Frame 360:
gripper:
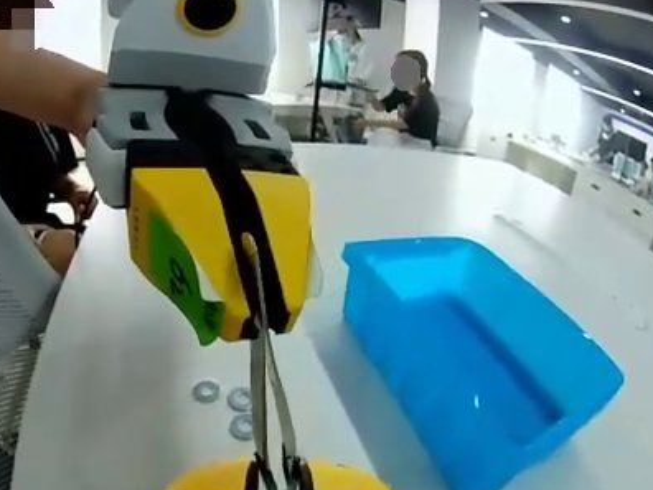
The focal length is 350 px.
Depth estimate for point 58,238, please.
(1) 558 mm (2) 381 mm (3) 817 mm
1
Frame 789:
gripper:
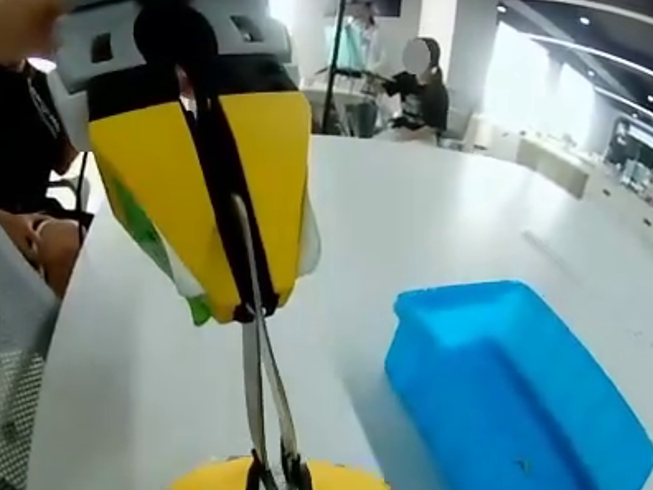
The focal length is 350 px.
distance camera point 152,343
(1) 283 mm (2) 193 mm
2
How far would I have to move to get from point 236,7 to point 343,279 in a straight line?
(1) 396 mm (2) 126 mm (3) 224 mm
3
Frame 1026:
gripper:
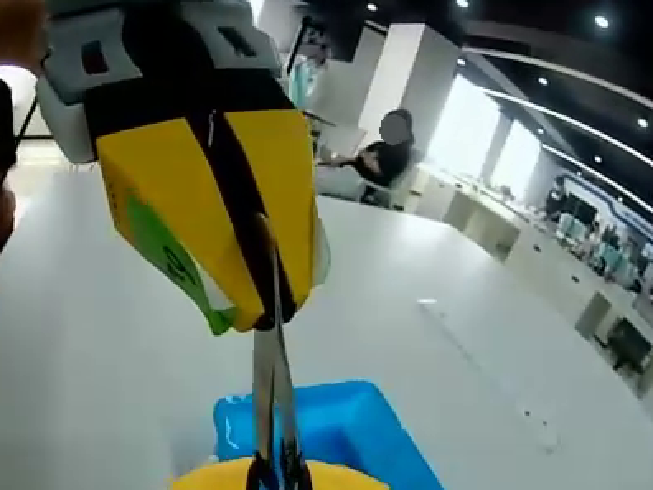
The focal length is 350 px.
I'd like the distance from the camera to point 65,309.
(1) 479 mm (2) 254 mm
2
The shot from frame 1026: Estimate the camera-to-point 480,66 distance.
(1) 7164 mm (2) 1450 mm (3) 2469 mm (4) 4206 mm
4
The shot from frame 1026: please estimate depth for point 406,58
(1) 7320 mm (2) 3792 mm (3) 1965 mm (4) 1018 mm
2
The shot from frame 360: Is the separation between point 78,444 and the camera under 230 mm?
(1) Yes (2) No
1
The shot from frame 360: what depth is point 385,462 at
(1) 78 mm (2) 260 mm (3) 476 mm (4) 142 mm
4
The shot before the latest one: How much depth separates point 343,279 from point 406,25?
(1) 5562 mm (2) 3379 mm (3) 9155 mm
2
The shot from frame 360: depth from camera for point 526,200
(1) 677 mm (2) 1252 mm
1
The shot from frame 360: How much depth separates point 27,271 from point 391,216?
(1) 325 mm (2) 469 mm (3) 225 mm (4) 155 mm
3
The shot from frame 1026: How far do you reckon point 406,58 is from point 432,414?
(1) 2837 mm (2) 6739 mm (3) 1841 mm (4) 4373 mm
4
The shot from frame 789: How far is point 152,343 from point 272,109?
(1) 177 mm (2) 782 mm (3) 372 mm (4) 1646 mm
1
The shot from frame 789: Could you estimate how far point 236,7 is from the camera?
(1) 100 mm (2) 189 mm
1
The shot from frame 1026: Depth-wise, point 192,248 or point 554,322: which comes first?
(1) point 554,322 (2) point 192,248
2
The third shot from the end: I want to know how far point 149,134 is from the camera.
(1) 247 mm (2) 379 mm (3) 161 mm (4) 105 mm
4
